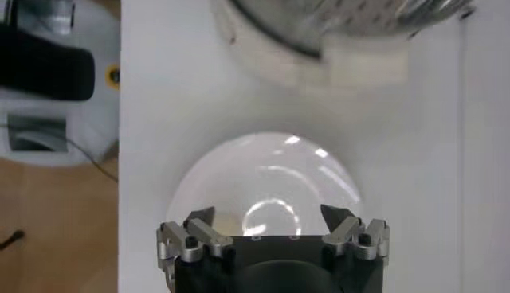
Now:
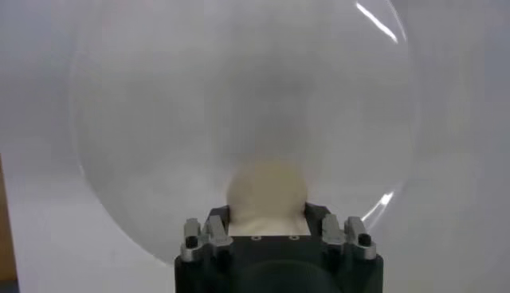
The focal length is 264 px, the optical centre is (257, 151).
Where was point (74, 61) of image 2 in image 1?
[165, 203]
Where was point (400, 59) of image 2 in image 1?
[353, 203]
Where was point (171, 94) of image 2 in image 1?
[217, 222]
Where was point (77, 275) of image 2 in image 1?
out of view
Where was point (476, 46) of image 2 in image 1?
[405, 188]
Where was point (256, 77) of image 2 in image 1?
[267, 211]
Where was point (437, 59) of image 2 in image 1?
[380, 196]
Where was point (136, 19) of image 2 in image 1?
[202, 184]
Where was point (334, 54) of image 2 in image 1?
[313, 197]
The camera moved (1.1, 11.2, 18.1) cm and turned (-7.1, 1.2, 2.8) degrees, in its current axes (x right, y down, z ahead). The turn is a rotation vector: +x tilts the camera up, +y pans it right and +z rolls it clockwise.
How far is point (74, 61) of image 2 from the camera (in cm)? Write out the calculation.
In image 1: (165, 203)
Lens distortion: small
Without the rotation = (165, 203) rotated by (7.1, -1.2, -2.8) degrees = (162, 174)
Shift in y = 174 - 61 = 113 px
Pixels from centre = 174 - 151 = 23 px
Depth = (focal length × move down - pixels from centre × move ahead) / shift = (264 × 11.2 - 23 × 18.1) / 113 = (2956.8 - 416.3) / 113 = 2540.5 / 113 = 22.5 cm
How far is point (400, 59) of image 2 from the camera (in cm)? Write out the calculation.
In image 1: (353, 203)
Lens distortion: small
Without the rotation = (353, 203) rotated by (7.1, -1.2, -2.8) degrees = (347, 165)
Shift in y = 165 - 59 = 106 px
Pixels from centre = 165 - 151 = 14 px
Depth = (focal length × move down - pixels from centre × move ahead) / shift = (264 × 11.2 - 14 × 18.1) / 106 = (2956.8 - 253.4) / 106 = 2703.4 / 106 = 25.5 cm
